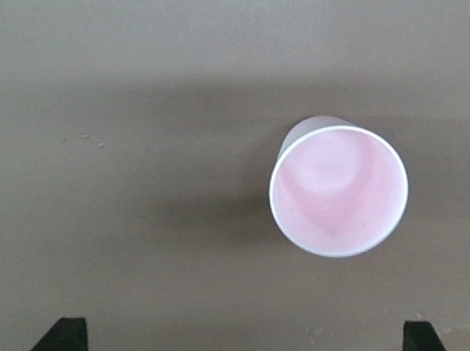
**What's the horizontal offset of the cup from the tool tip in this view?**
Approximately 50 millimetres to the right.

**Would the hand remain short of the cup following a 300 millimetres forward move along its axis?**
nope

